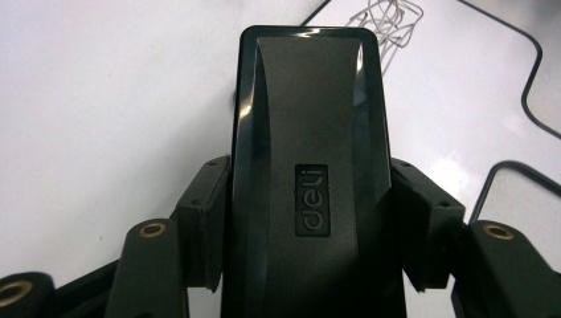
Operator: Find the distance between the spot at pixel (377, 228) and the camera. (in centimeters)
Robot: Approximately 7.4 centimeters
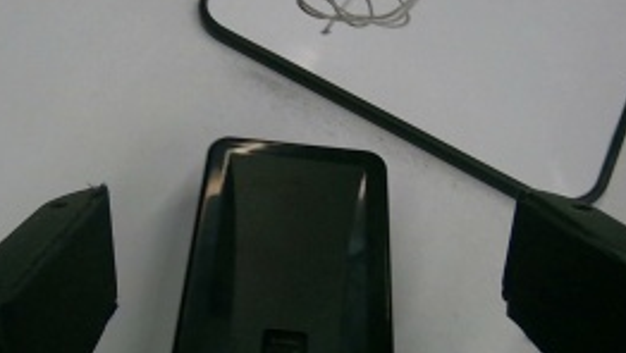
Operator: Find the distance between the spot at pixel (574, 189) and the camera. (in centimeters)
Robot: Approximately 17.8 centimeters
